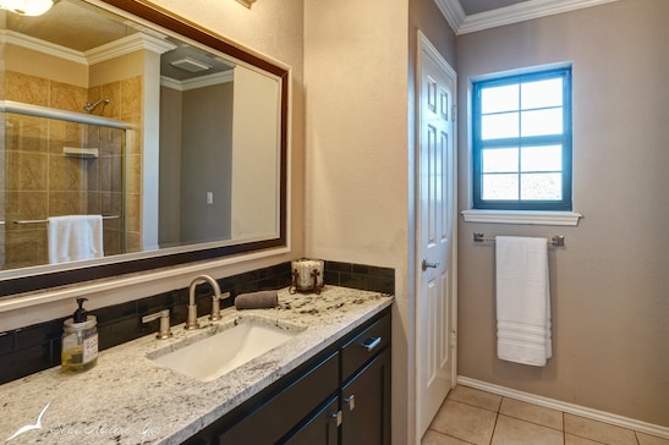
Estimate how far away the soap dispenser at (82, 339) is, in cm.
92.6
